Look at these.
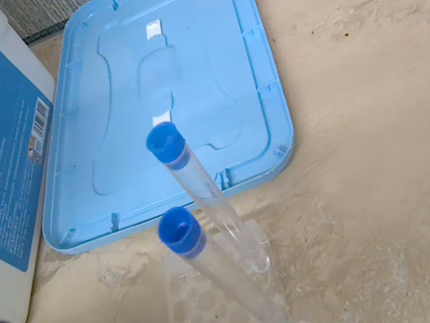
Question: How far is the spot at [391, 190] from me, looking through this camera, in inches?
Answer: The depth is 12.8 in.

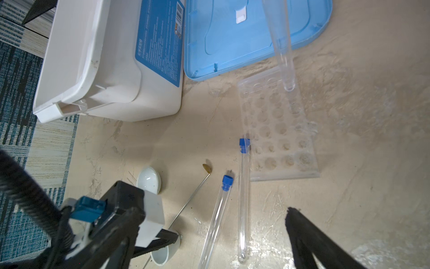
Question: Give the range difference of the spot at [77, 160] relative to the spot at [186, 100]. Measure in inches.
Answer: By about 9.5 in.

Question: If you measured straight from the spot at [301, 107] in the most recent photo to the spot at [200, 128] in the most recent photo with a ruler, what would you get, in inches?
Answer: Looks like 6.6 in.

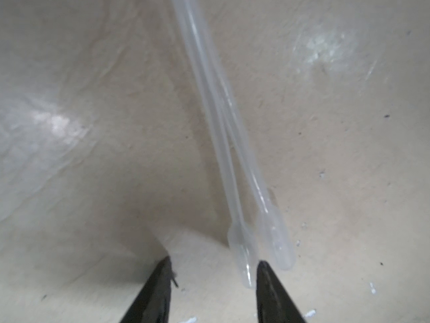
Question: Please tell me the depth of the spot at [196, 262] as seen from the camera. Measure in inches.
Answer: I'd say 4.0 in.

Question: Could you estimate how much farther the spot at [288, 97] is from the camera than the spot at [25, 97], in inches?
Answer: 0.8 in.

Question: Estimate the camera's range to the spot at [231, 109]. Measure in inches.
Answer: Estimated at 3.0 in.

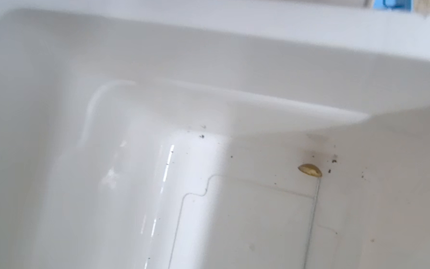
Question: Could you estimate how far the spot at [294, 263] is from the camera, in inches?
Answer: It's 9.9 in away.

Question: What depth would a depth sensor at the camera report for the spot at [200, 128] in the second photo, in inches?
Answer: It's about 11.3 in away.

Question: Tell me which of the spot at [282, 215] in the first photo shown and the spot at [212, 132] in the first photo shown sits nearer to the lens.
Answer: The spot at [282, 215] in the first photo shown is in front.

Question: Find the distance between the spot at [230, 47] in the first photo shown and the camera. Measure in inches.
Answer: About 17.7 in.

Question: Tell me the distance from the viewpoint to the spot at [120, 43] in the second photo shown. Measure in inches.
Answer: It's about 8.0 in away.

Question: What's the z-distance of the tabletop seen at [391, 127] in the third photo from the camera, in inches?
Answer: It's 4.0 in away.

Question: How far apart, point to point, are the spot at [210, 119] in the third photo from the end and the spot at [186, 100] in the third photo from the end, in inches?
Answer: I'd say 2.9 in.

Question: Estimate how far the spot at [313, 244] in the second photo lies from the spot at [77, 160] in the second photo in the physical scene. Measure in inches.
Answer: I'd say 28.9 in.

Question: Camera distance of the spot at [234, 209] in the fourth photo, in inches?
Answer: 10.7 in from the camera.

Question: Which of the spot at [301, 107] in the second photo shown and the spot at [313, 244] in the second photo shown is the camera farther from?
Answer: The spot at [301, 107] in the second photo shown.

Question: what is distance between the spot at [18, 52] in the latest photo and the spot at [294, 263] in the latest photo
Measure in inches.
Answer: Approximately 8.8 in.

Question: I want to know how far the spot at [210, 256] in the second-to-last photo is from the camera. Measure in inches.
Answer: About 4.0 in.

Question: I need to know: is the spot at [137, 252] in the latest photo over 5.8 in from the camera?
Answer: Yes

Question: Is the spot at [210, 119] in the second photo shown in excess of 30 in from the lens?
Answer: No

